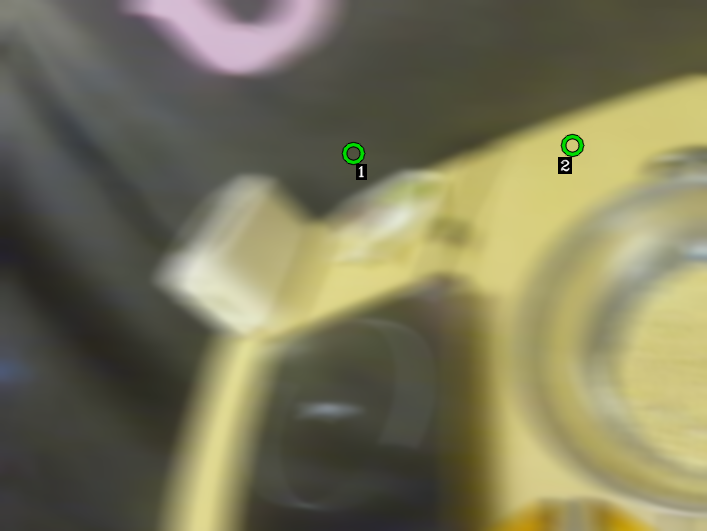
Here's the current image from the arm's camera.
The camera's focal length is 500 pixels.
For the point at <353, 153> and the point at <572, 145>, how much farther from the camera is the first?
0.184 m
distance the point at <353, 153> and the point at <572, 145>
0.335 m
